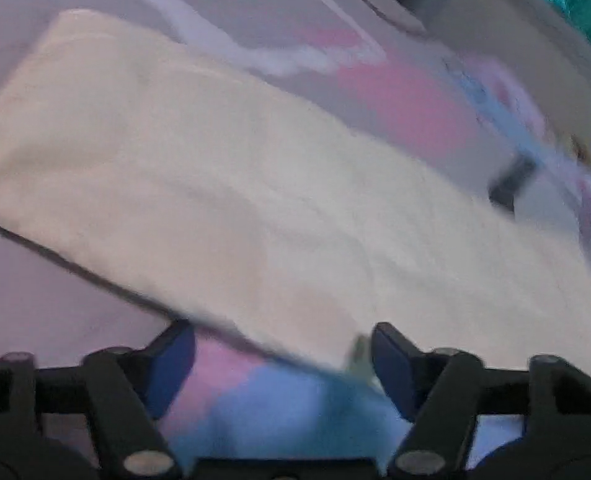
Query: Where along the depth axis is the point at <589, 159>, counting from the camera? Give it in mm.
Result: 1505 mm.
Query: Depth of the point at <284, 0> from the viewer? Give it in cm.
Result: 37 cm.
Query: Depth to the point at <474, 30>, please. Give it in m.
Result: 1.60 m.
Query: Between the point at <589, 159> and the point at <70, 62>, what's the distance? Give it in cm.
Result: 182 cm.
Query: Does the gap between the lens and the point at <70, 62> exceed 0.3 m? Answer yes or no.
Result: No.
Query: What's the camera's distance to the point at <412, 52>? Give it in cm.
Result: 48 cm.
